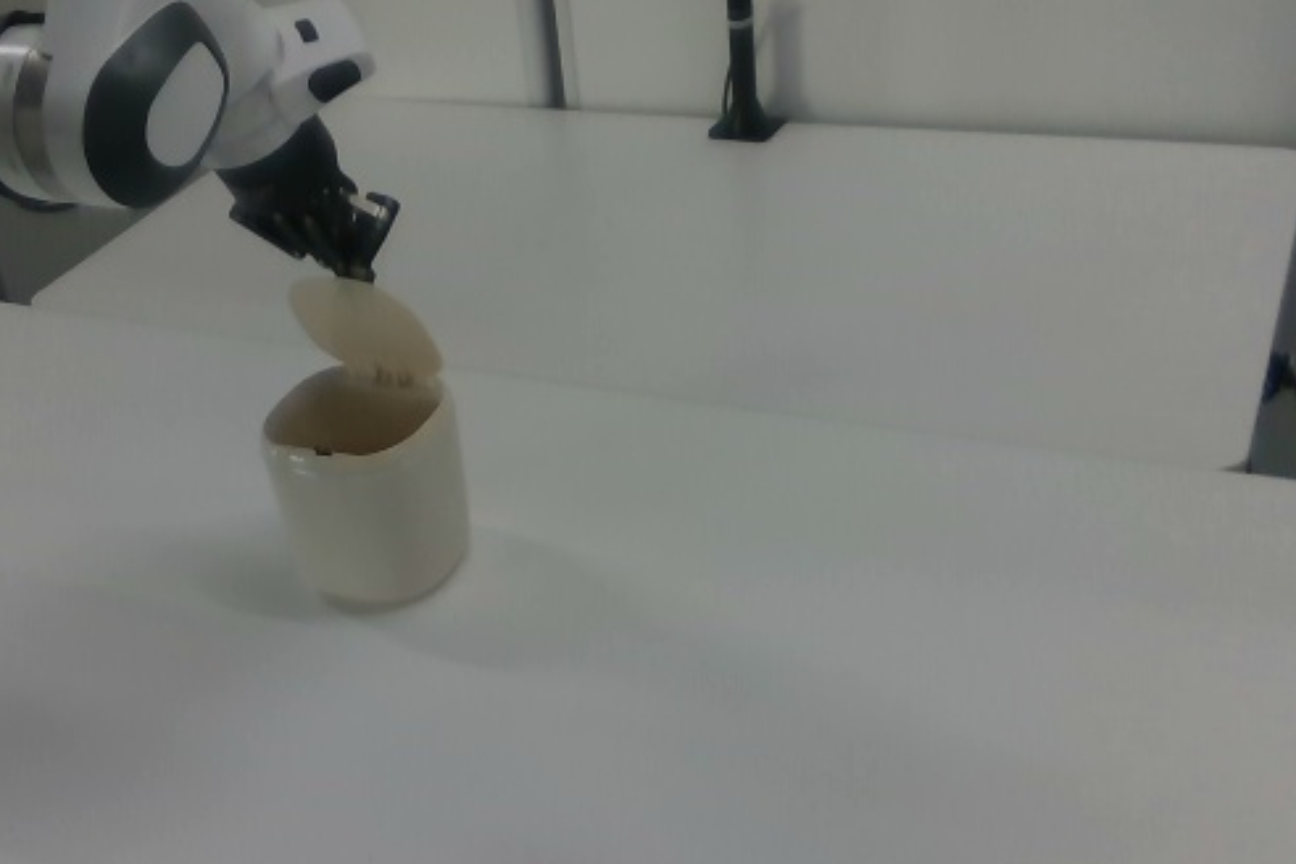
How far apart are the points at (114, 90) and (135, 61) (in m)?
0.021
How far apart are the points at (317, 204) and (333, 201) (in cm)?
1.5
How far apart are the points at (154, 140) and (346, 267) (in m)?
0.276
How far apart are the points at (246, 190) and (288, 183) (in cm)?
2.8
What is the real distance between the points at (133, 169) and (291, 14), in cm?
18.7
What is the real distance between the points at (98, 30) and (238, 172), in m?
0.168
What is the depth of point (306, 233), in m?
1.088
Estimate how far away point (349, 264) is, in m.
1.110
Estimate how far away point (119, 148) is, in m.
0.845
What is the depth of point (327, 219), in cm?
106.5
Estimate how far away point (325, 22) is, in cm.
97.7
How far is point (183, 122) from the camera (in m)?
0.869
